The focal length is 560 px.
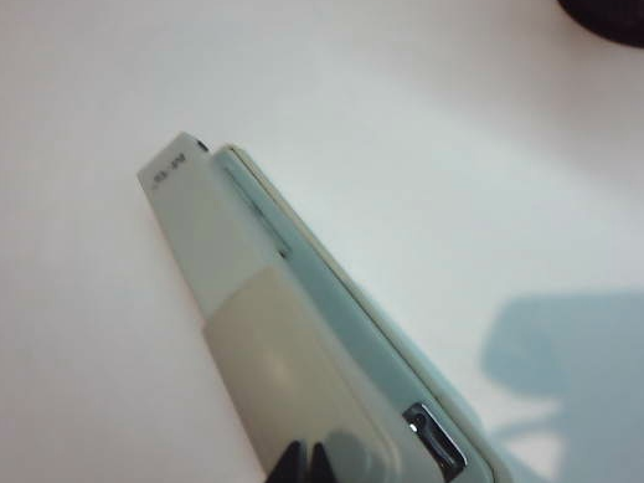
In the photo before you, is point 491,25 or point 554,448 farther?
point 491,25

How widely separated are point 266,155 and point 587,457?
0.147 m

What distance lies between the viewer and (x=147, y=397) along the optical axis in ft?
0.671

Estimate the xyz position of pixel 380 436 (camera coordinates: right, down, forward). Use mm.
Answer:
(11, 38, 110)

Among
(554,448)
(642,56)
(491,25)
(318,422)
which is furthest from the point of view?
(491,25)

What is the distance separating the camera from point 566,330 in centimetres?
15.2

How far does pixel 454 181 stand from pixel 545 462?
0.283ft

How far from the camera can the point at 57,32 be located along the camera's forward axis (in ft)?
0.991

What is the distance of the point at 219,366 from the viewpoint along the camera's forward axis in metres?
0.141

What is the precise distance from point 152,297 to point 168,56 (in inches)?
4.43

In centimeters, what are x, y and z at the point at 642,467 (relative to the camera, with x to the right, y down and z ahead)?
(7.9, 5.6, 13.5)

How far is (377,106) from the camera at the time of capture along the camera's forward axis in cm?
20.3

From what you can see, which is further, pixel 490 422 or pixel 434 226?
pixel 434 226

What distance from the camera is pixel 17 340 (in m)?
0.241

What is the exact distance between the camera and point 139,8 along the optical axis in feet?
0.920

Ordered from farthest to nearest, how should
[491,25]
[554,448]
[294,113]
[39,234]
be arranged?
[39,234] → [294,113] → [491,25] → [554,448]

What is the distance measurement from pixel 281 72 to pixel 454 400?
14.3 cm

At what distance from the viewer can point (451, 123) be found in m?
0.188

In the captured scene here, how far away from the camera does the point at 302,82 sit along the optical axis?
221 mm

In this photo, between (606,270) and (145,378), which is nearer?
(606,270)

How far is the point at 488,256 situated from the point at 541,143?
0.130 ft

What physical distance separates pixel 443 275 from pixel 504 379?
3.6 centimetres

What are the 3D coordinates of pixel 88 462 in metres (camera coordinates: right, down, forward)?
(-0.082, 0.078, 0.206)
